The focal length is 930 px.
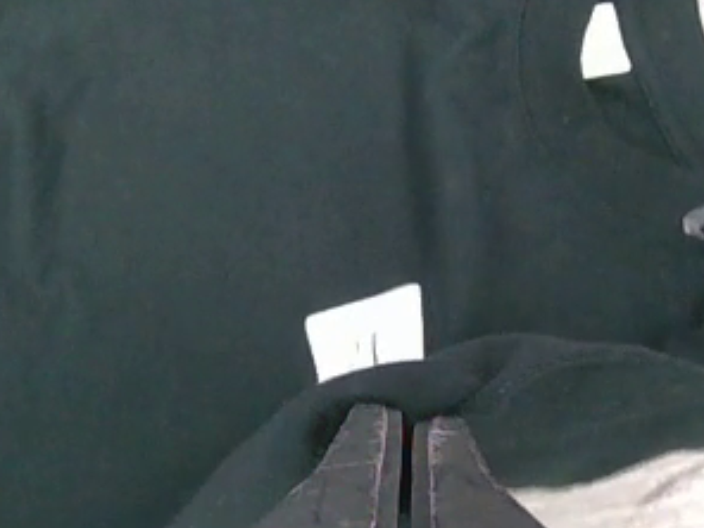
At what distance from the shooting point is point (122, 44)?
0.412m

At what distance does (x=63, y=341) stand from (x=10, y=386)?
29 millimetres

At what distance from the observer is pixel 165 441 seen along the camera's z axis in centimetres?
38.0

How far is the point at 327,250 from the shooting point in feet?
1.245

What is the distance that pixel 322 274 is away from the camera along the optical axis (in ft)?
1.241

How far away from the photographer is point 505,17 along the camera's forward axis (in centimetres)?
38.0

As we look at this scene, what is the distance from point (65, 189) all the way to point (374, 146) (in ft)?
0.438

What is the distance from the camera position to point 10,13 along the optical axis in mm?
425

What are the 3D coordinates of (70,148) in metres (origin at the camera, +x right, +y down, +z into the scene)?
(-0.119, -0.049, 0.409)

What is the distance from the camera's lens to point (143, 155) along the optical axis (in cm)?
40.2

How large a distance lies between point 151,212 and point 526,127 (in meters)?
0.159

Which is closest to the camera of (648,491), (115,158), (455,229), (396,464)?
(396,464)

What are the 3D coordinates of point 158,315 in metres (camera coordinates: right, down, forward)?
(-0.079, 0.021, 0.389)

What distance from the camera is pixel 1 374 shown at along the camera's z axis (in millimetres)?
399

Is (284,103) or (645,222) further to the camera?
(284,103)

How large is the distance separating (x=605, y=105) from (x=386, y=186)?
0.304 feet

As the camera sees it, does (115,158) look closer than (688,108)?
No

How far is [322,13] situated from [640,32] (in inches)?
5.14

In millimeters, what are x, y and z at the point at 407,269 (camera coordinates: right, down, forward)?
(23, 3, 372)

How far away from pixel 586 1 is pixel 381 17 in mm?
83

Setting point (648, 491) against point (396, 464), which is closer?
point (396, 464)

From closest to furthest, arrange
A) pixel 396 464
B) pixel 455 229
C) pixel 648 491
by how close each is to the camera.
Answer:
pixel 396 464, pixel 648 491, pixel 455 229

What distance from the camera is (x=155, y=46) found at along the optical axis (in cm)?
40.9
